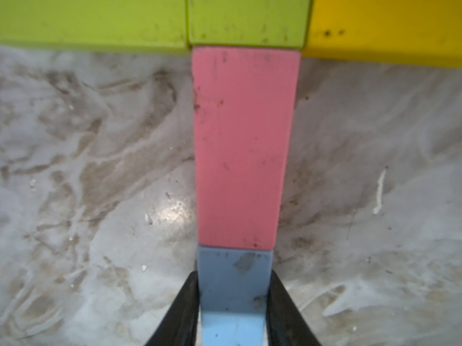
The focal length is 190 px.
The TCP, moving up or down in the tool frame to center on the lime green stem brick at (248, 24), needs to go 9.7 centimetres up.
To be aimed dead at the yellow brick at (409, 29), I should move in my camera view up.
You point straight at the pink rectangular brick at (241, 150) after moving 0.2 centimetres right and 6.7 centimetres up.
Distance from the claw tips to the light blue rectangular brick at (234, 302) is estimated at 1.5 centimetres.
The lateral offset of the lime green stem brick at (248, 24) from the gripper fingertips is 0.3 centimetres right.
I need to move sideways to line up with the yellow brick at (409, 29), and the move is 4.3 centimetres right.
